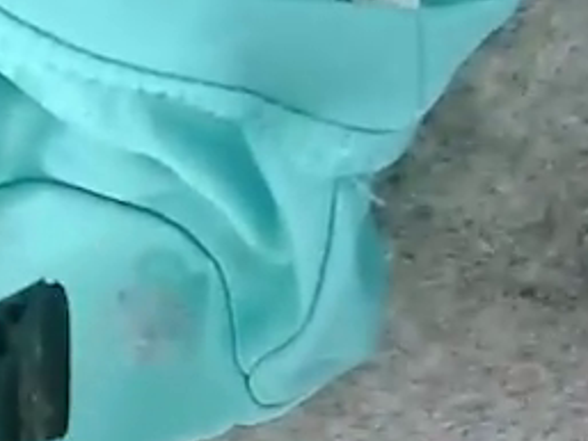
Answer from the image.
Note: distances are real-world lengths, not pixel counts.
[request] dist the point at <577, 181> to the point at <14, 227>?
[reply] approx. 9.3 centimetres
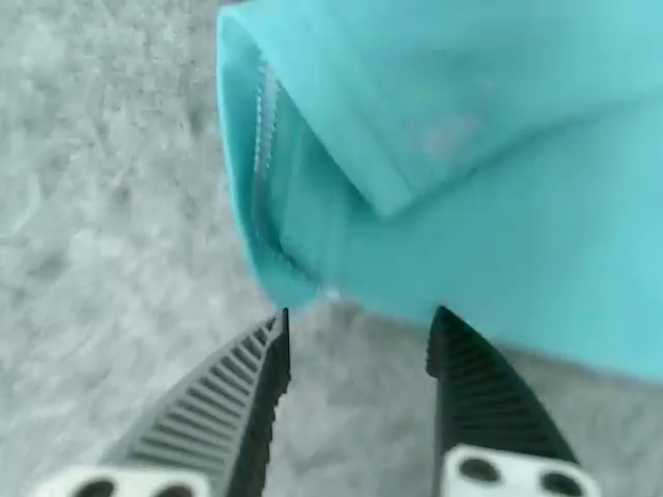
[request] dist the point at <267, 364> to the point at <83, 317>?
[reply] approx. 7.5 centimetres
